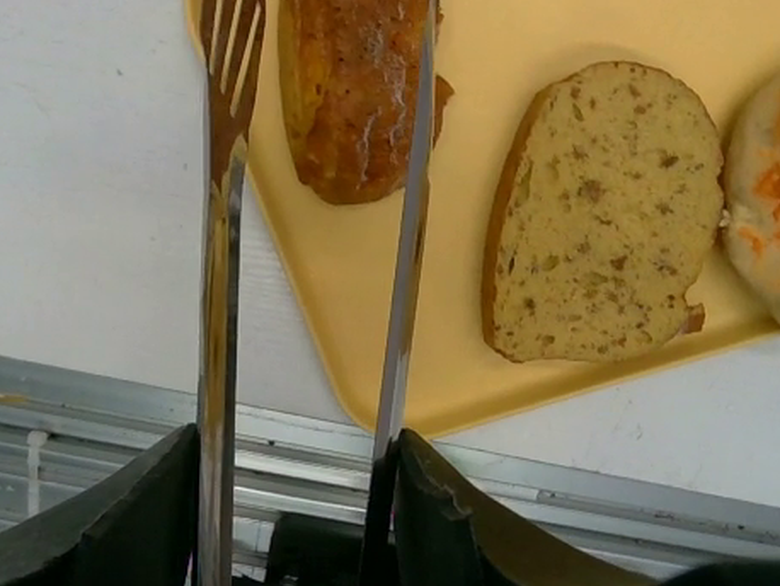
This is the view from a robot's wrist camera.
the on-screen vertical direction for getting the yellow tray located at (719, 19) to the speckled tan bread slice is down
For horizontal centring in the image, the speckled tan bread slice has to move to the left.
